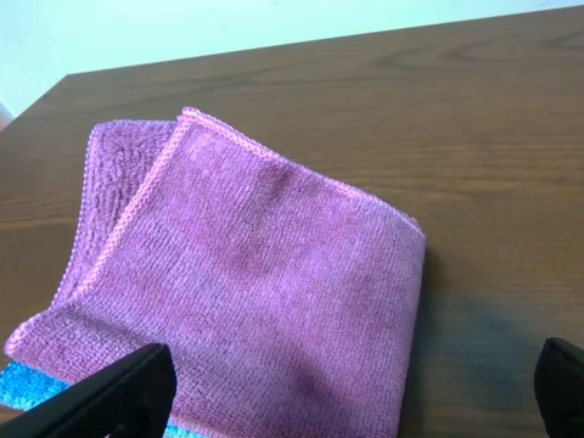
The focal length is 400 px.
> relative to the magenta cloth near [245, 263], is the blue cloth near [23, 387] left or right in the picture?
left
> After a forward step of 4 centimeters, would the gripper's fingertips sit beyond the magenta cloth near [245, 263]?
no
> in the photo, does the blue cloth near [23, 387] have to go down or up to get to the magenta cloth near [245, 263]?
up
